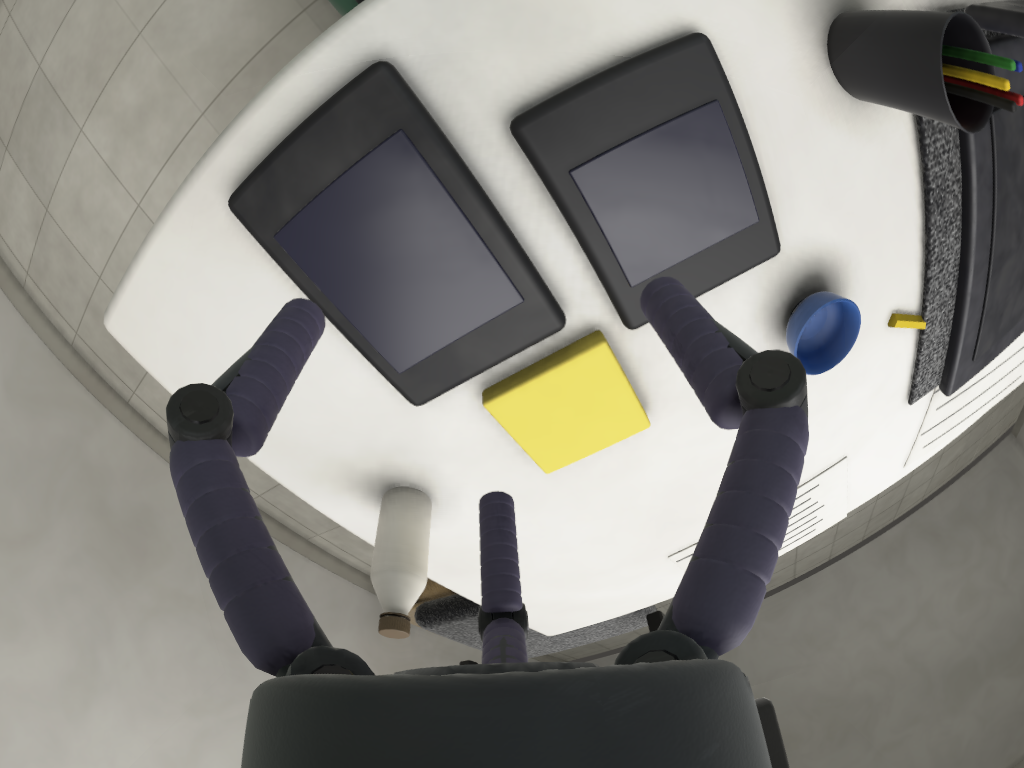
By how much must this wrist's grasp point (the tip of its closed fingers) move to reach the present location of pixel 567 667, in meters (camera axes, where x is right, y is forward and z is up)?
(0.015, -0.080, -0.039)

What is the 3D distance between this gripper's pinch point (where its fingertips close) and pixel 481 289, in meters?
0.131

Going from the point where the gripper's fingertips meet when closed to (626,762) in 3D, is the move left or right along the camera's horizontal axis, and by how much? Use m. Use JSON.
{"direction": "right", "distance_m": 0.018}

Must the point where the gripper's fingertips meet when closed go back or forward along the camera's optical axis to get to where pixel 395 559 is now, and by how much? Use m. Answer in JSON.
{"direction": "forward", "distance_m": 0.194}

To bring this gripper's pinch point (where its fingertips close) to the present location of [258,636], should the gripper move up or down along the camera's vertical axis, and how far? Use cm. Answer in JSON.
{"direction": "down", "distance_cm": 3.6}

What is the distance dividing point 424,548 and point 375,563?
0.046 metres

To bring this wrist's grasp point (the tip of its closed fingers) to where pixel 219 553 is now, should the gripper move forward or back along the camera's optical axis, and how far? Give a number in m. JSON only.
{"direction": "back", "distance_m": 0.079}

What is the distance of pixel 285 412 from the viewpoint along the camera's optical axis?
0.321m

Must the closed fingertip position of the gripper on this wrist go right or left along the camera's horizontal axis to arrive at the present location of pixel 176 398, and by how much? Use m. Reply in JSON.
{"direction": "left", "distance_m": 0.055}

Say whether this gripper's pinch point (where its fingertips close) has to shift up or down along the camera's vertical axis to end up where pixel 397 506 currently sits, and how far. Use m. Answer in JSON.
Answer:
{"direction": "down", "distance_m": 0.111}

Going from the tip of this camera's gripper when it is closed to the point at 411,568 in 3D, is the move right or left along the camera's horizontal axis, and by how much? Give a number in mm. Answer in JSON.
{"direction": "left", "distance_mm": 75}

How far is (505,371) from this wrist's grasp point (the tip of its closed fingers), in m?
0.181

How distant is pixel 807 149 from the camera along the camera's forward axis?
0.208 m

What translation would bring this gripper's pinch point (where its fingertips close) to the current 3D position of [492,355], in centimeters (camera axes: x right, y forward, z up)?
(-0.5, 15.0, 1.9)

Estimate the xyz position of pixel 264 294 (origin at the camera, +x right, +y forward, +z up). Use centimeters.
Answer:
(-17.1, 25.5, 6.2)

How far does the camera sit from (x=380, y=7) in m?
0.154

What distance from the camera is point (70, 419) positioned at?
37.22 inches

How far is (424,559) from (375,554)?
1.69 inches

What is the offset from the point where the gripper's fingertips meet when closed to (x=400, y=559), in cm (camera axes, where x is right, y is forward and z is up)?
(-8.5, 19.5, -14.5)

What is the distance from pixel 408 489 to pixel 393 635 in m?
0.137
